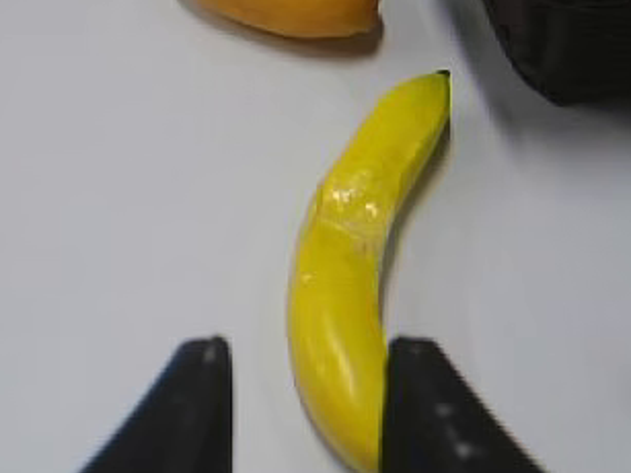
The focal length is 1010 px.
i need the depth for the point at (282, 85)
Roughly is fine. Don't use digits.
forty-five centimetres
Guess how far the point at (580, 200) is from the lens. Roughly is fine. Don't use digits.
forty-one centimetres
Estimate the distance between the camera and the point at (447, 68). Roughly is fine. Don't use digits.
forty-six centimetres
Find the real distance, not the image one, between the point at (580, 200) and the point at (603, 79). Roughly is fine. Don't use digits.
five centimetres
Compute the depth of the point at (603, 79) in camera coordinates. Roughly is fine. Don't use digits.
forty-two centimetres
How much distance separates the camera from the point at (83, 317)? Roughly is fine. Don't use digits.
thirty-eight centimetres
How much distance lies between the point at (447, 68) and the point at (282, 85), point to point? Roughly is fine. Don't use digits.
eight centimetres
